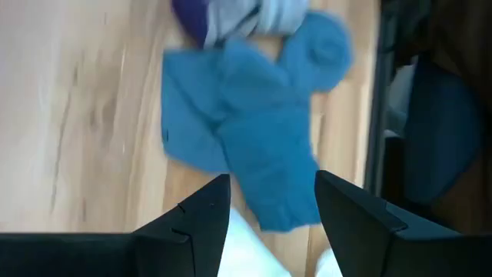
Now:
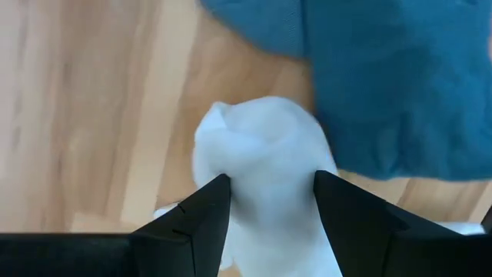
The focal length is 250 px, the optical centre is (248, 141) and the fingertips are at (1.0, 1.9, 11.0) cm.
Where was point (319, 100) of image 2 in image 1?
[245, 198]
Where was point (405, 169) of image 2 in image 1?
[298, 222]
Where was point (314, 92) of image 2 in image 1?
[242, 194]
